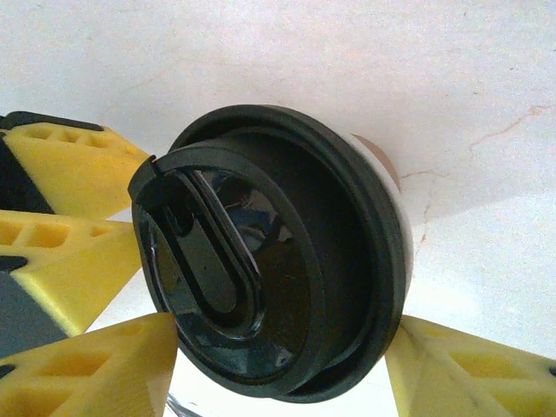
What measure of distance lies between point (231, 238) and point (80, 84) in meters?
0.23

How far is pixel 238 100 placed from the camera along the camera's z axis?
202 millimetres

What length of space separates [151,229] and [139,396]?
5.1 centimetres

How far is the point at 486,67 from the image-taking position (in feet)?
0.50

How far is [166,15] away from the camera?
0.677 ft

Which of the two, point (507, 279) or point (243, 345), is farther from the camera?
point (507, 279)

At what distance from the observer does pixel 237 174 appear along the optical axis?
85 mm

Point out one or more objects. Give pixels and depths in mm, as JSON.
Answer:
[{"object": "black lid", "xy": [278, 252], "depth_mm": 84}]

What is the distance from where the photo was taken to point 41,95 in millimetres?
266

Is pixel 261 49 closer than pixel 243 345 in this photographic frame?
No

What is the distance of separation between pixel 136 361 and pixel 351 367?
2.06 inches

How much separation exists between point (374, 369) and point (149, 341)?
0.18 meters

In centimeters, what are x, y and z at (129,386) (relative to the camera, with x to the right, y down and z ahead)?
(-2.9, 3.5, 6.7)

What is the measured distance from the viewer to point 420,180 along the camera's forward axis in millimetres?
174

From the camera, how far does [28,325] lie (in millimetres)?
105

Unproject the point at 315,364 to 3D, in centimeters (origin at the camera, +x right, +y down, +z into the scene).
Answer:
(0.9, 3.7, 8.1)

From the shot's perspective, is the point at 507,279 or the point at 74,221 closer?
the point at 74,221

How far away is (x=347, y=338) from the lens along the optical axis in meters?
0.08
